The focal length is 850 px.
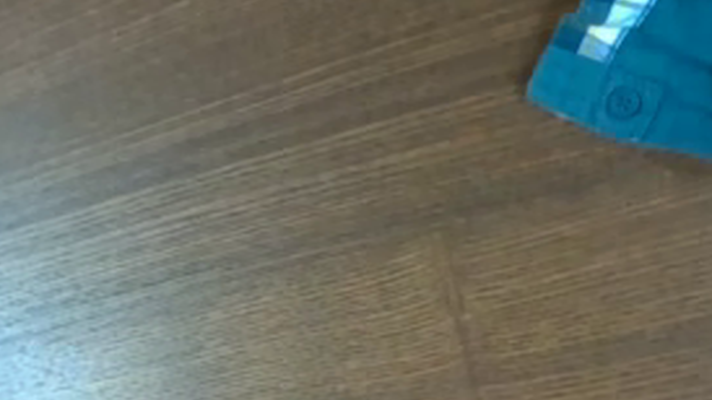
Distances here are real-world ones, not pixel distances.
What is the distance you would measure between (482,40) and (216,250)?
0.407 feet

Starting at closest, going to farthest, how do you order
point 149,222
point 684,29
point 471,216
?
point 684,29 → point 471,216 → point 149,222

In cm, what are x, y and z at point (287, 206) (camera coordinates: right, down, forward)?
(-2.6, 0.3, 31.5)

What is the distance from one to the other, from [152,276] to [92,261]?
0.090 feet

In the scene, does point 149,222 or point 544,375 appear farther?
point 149,222

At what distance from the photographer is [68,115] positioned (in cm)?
33.9

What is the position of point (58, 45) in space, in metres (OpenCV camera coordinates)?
(-0.124, -0.064, 0.343)

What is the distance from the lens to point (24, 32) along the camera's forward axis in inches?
13.67

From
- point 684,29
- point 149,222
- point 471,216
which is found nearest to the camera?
point 684,29

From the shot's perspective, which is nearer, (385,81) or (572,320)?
(572,320)

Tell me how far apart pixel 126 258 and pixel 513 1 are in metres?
0.174

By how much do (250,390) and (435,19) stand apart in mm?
152

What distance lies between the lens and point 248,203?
318mm

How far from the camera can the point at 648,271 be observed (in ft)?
0.939

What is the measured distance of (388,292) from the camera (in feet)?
0.998

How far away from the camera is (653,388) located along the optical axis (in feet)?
0.926

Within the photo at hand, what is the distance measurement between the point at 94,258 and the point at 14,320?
0.150 feet

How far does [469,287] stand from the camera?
0.298m

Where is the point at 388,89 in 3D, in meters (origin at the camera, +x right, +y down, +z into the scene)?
(0.011, -0.040, 0.311)

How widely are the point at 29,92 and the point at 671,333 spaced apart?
0.262 m

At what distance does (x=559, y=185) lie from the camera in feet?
0.967

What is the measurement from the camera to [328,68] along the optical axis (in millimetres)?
316

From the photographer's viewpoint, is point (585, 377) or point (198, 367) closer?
point (585, 377)
